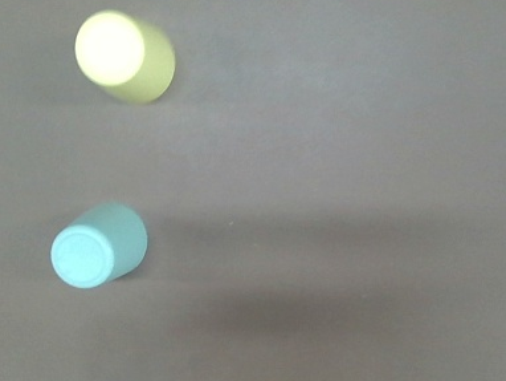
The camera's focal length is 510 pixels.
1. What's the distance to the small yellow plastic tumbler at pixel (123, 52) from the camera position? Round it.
Roughly 0.41 m from the viewpoint.
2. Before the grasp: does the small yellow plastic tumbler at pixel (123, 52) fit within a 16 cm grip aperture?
yep
